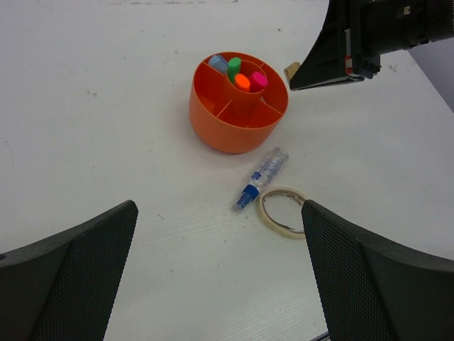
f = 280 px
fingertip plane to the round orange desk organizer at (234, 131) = 22.2 cm.
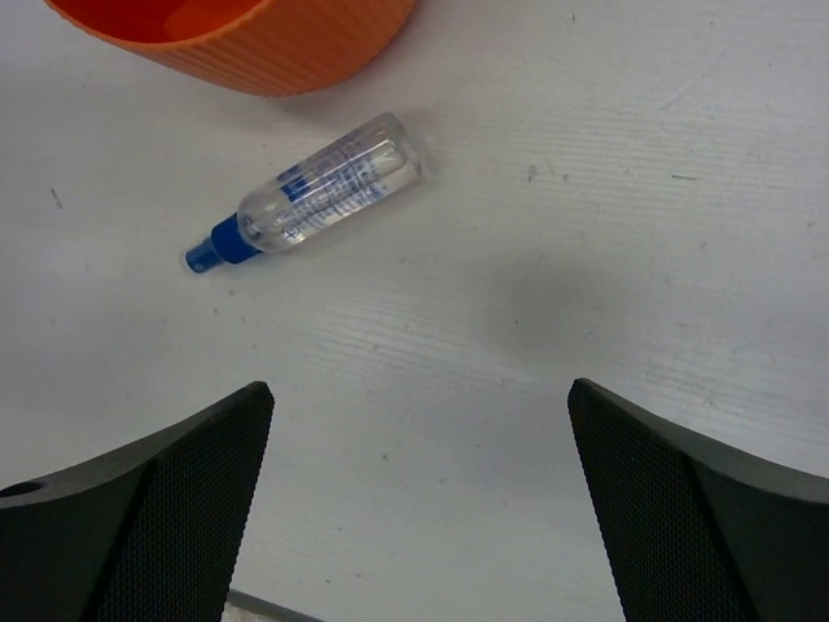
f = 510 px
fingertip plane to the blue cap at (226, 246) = 10.3 cm.
